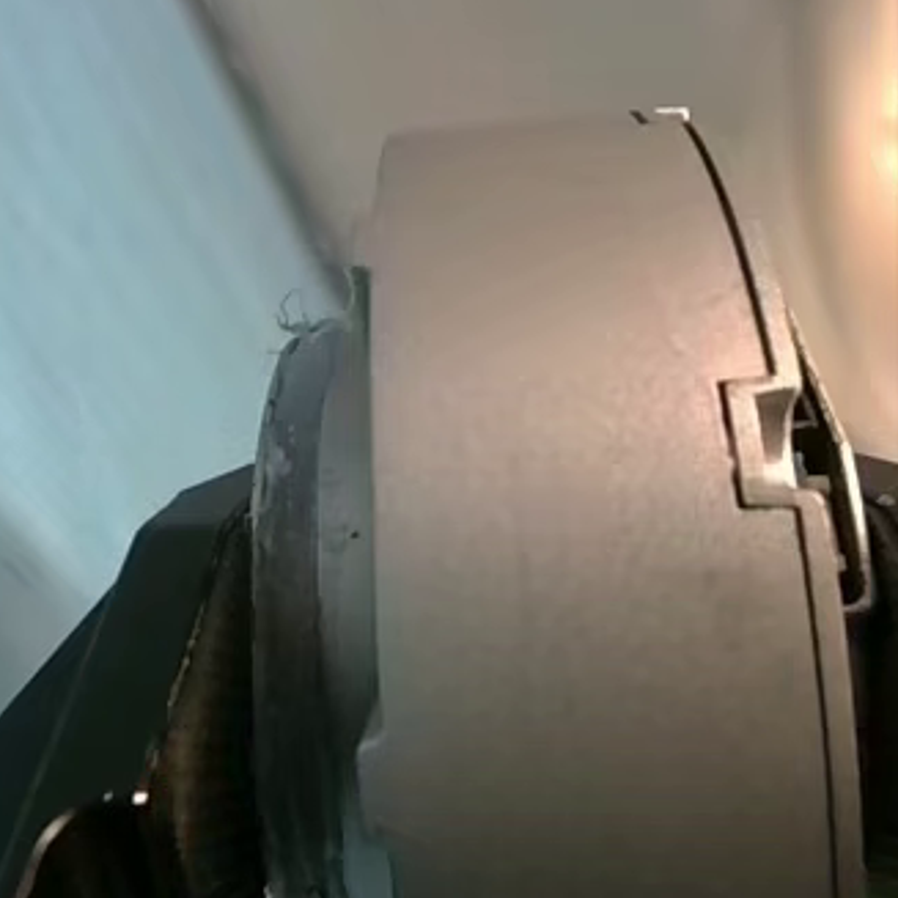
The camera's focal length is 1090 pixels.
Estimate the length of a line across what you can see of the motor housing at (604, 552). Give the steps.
Actual size ~ 4.2 cm
Opposite edges: (255, 555), (859, 551)
Size in pixels = sqrt((859 - 255)**2 + (555 - 551)**2) = 604 px
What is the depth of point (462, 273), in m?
0.079
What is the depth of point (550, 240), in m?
0.081
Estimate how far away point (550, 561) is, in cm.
6.7
